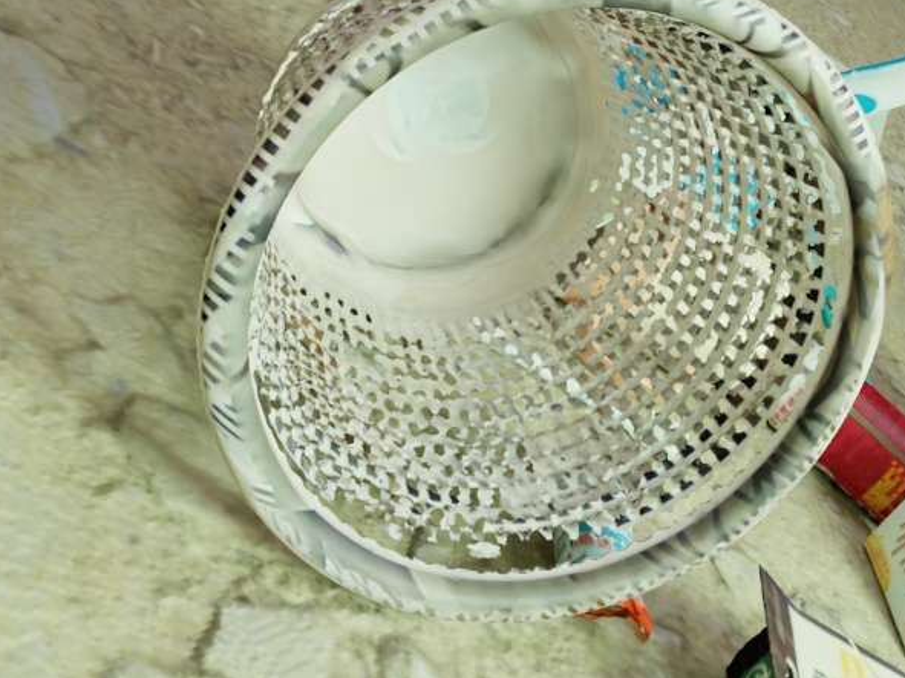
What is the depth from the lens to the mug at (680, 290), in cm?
71.9
